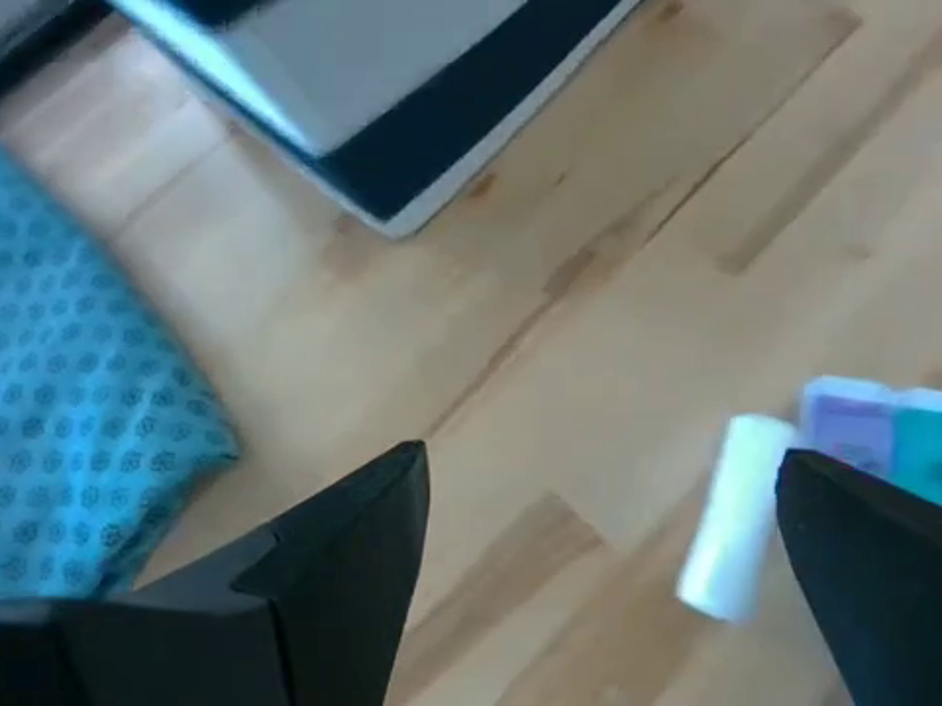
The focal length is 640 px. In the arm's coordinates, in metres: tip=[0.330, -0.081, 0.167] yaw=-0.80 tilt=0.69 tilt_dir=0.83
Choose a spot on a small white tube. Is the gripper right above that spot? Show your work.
Small white tube: at (732, 514)
Going straight down, the gripper lands at: (589, 538)
Error right in the image ≈ 0.058 m
Error up in the image ≈ 0.008 m
Image right, in the arm's axes = (cos(yaw), sin(yaw)) = (cos(-0.80), sin(-0.80)) = (0.697, -0.717)
Image up, in the arm's axes = (-sin(yaw), cos(yaw)) = (0.717, 0.697)
Move = error right · image right + error up · image up = 0.058 · (0.697, -0.717) + 0.008 · (0.717, 0.697) = (0.046, -0.036) m
Goal = tip + move = (0.330, -0.081) + (0.046, -0.036) = (0.376, -0.117) m
Length of the move = √(0.046² + (-0.036)²) = 0.058 m
Lined up (within 0.02 m)? 0.058 ≥ 0.02, so no
